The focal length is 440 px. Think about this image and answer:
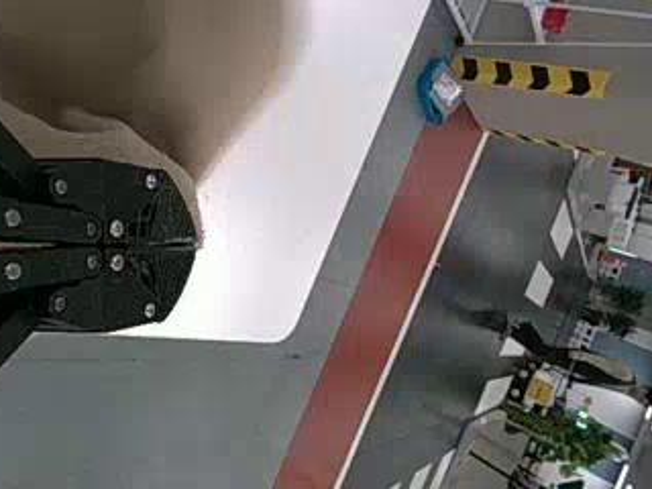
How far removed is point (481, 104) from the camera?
268.3cm

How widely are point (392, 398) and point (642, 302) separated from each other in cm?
1193.5

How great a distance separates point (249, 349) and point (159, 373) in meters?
0.425

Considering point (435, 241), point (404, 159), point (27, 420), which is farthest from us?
point (435, 241)

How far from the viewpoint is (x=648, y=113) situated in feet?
6.535

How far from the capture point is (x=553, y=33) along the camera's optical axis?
6.913 feet

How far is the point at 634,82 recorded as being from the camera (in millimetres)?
1918

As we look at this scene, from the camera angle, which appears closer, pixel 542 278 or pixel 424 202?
pixel 424 202

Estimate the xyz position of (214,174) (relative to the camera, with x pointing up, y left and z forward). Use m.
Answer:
(0.079, 0.124, 0.502)

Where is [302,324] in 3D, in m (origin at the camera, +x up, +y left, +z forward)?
(-0.394, 0.113, 2.177)

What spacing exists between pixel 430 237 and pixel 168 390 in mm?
1989

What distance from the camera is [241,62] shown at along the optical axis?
1.549ft

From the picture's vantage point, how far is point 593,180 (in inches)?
250.00

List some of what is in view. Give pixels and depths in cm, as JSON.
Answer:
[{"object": "towel", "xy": [139, 60], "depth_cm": 39.5}]

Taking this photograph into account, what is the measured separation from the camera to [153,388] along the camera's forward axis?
5.220 feet

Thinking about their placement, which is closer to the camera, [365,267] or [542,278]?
[365,267]

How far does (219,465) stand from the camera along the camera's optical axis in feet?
6.652

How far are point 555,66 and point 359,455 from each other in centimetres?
289.6
